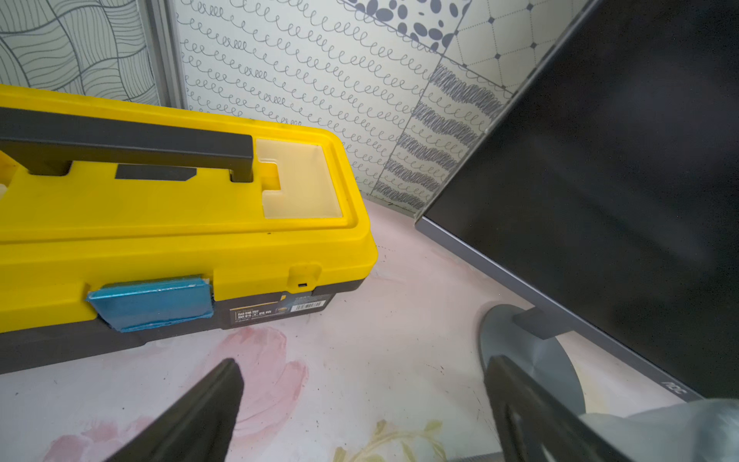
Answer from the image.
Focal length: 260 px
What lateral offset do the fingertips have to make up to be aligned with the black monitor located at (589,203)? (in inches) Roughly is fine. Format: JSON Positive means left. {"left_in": -6}
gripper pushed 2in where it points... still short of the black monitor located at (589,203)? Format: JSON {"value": true}
